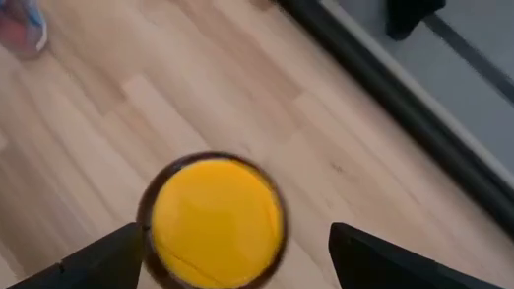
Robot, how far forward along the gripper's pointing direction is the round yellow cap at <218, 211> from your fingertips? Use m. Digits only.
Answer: 0.008
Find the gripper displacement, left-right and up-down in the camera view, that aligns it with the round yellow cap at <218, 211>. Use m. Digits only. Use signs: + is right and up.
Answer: (-0.008, +0.005)
